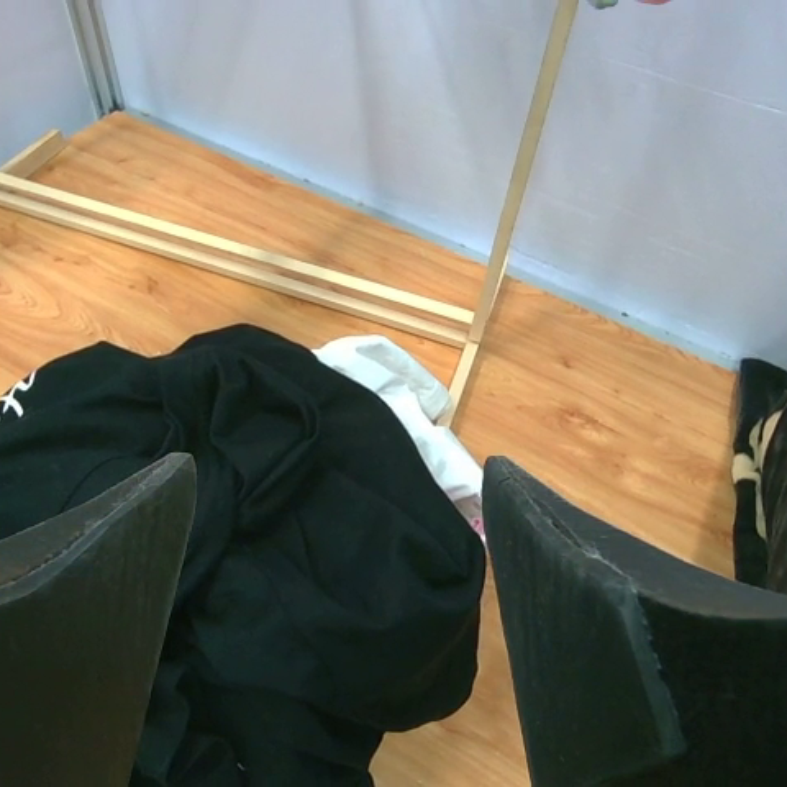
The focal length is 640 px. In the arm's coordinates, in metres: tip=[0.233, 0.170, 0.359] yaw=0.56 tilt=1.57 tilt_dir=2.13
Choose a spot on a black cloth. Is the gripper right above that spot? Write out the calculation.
Black cloth: at (323, 627)
Spot straight below the gripper: (324, 678)
Gap right in the picture: about -0.001 m
Gap up in the picture: about 0.018 m
Picture right, in the arm's axes = (cos(yaw), sin(yaw)) = (cos(0.56), sin(0.56)) = (0.847, 0.531)
Picture up, in the arm's axes = (-sin(yaw), cos(yaw)) = (-0.531, 0.847)
Move = gap right * picture right + gap up * picture up = -0.001 * (0.847, 0.531) + 0.018 * (-0.531, 0.847) = (-0.010, 0.015) m
Target = tip + move = (0.233, 0.170) + (-0.010, 0.015) = (0.223, 0.185) m
Distance to move = sqrt((-0.010)^2 + 0.015^2) = 0.018 m
Lined up (within 0.02 m)? 0.018 < 0.02, so yes
